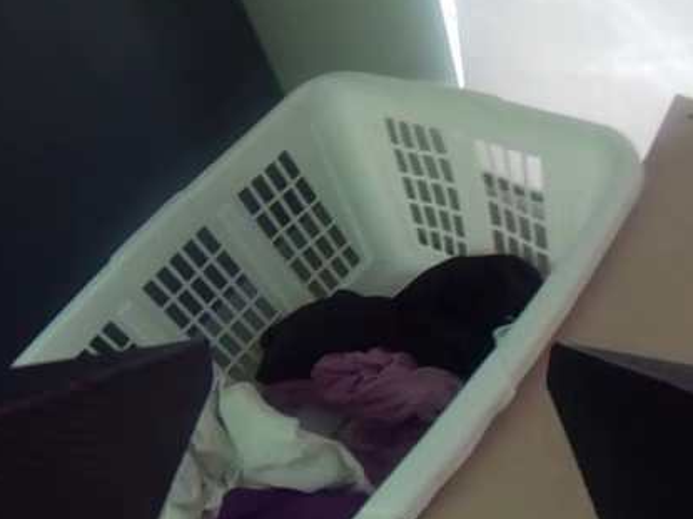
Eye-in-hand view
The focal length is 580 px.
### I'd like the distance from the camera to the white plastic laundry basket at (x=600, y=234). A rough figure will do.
36 centimeters

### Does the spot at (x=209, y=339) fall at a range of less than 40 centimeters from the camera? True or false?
False

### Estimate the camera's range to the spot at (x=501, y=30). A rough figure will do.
75 centimeters

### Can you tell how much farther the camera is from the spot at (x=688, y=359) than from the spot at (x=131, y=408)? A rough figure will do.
23 centimeters

